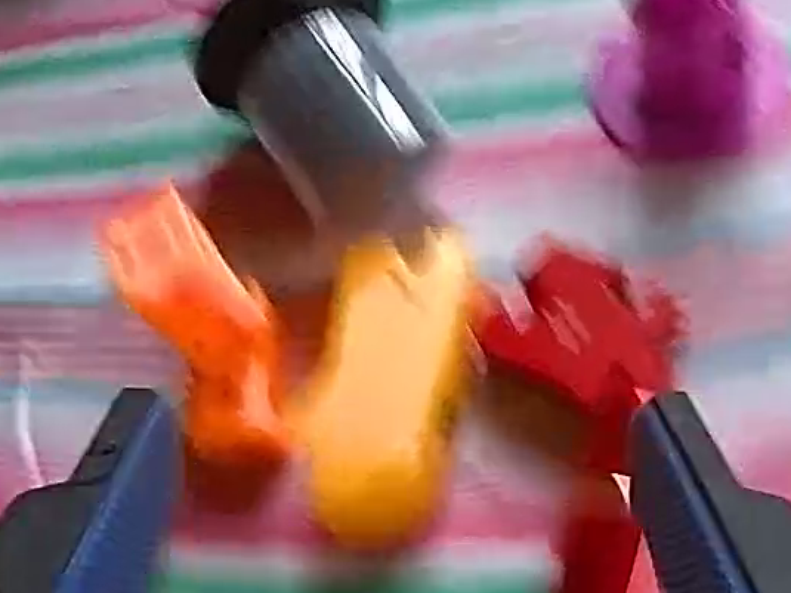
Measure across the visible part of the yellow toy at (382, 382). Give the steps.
True size: about 7.2 cm
Edge pixels: (337, 545), (423, 236)
Size in pixels = sqrt((423 - 337)^2 + (545 - 236)^2) = 321 px
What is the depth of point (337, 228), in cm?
22.7
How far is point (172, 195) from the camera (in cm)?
19.0
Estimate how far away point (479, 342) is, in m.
0.201
